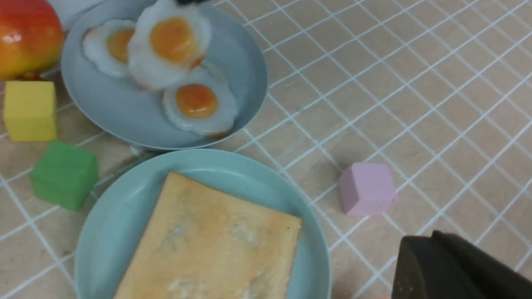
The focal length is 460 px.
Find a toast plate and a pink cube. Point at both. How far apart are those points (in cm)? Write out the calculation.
Toast plate: pixel (219, 168), depth ≈ 39.8 cm
Pink cube: pixel (366, 185), depth ≈ 39.1 cm
Offset across the image ≈ 12.4 cm
Depth offset = 39.8 − 39.1 = 0.7 cm
Straight-line distance = √(offset across the image² + depth offset²) = √(12.4² + 0.7²) = 12.4 cm
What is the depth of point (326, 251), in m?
0.365
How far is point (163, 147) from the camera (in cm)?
38.4
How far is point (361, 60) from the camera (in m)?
0.520
